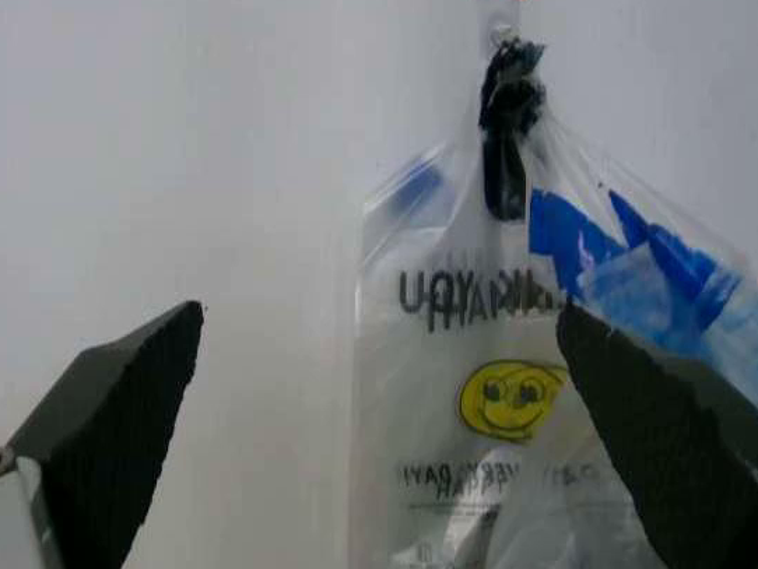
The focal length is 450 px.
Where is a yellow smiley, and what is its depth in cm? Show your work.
Position in the image: (508, 397)
Edge pixels: (462, 389), (551, 407)
Size in pixels = sqrt((551 - 462)^2 + (407 - 389)^2) = 91 px
Physical size ≈ 8.6 cm
Distance = focal length * physical size / size in pixels = 450 * 8.6 / 91 = 42.5 cm
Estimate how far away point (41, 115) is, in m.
0.41
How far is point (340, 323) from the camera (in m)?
0.46
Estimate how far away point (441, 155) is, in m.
0.45
